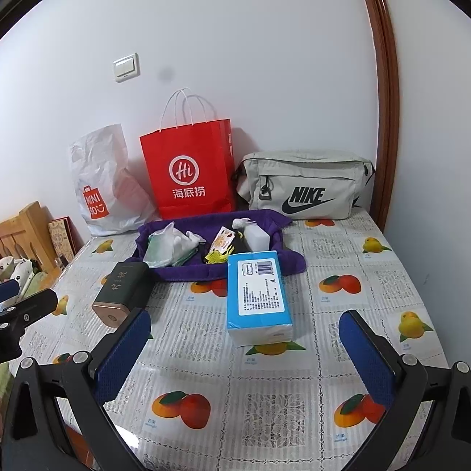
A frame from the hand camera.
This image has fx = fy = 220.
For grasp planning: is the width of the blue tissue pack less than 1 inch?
no

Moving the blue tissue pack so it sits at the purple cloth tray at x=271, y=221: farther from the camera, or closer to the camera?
farther

